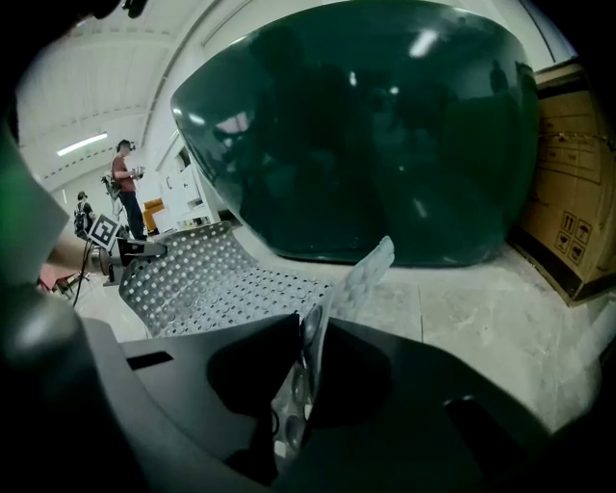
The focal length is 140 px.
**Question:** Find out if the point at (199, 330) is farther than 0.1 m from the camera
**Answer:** Yes

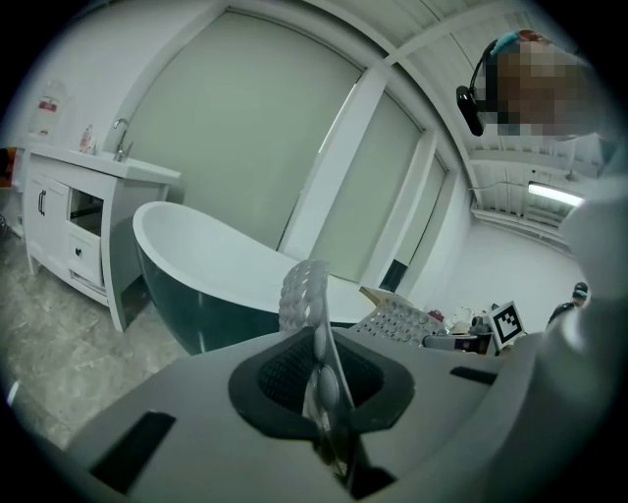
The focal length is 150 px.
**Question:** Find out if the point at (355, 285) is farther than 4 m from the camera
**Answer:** No

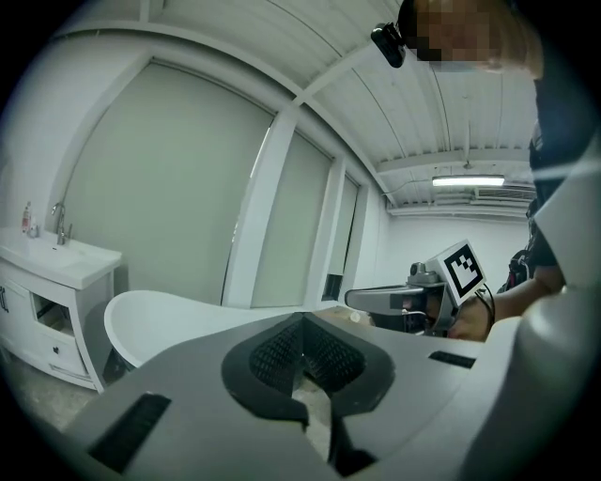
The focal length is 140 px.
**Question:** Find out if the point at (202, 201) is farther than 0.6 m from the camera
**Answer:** Yes

